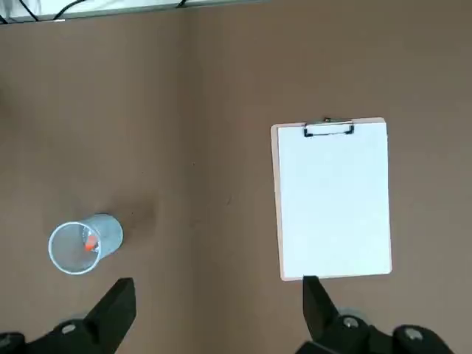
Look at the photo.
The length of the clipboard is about 318mm.
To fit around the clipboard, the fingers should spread 226mm.
